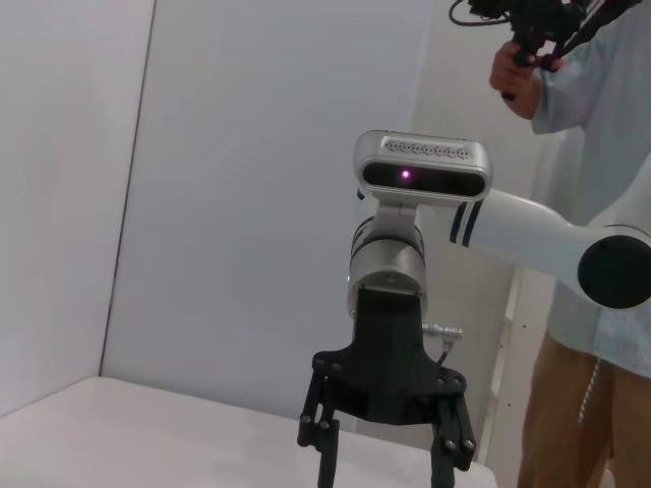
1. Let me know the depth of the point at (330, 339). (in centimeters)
Approx. 88.2 centimeters.
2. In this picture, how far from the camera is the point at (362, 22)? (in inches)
Approx. 33.0 inches.
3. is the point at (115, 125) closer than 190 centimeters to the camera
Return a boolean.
True
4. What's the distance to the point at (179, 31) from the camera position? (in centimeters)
Approx. 86.1 centimeters.
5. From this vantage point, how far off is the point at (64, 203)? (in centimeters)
Approx. 75.3 centimeters.
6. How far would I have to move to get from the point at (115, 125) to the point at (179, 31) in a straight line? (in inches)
Approx. 6.3 inches.
